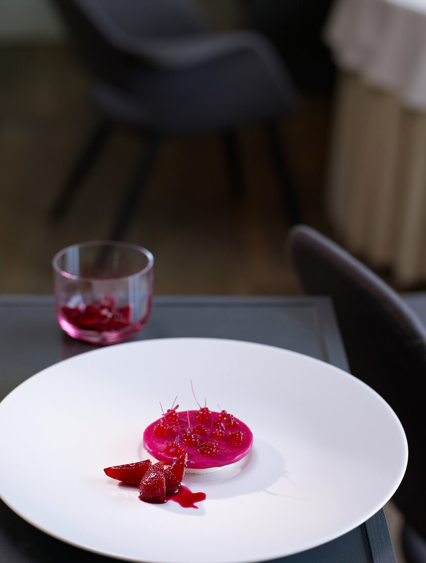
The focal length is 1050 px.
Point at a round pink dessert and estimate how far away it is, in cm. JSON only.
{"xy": [198, 438], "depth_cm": 79.7}
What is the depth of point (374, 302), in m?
1.084
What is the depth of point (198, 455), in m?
0.777
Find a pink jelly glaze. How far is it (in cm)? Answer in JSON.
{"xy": [191, 451], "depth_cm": 78.3}
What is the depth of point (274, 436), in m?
0.818
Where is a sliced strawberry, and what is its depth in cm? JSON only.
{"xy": [129, 472], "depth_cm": 75.4}
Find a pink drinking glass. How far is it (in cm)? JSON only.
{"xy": [102, 290], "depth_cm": 99.4}
